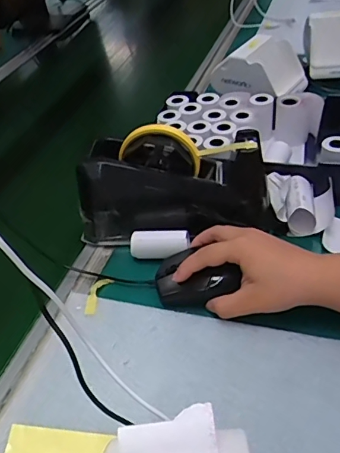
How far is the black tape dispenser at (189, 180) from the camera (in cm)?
49.6
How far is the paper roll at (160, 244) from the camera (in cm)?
49.5
